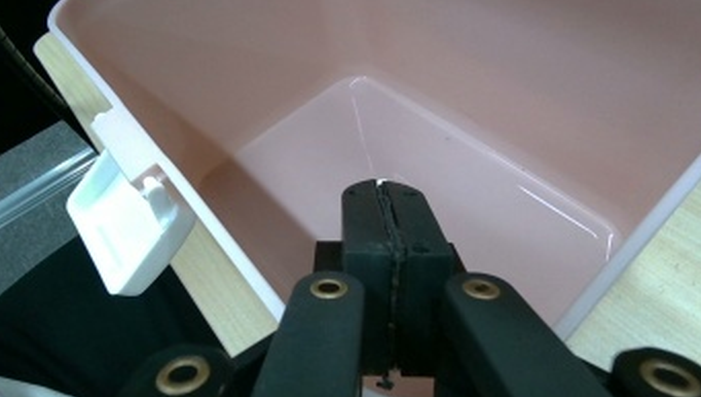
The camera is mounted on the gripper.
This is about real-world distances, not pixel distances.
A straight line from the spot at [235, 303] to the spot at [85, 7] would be 152 millimeters long.
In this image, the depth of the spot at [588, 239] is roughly 215 millimeters.
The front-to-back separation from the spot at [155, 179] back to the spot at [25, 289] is 229 millimeters.
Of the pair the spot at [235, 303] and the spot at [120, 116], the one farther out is the spot at [235, 303].
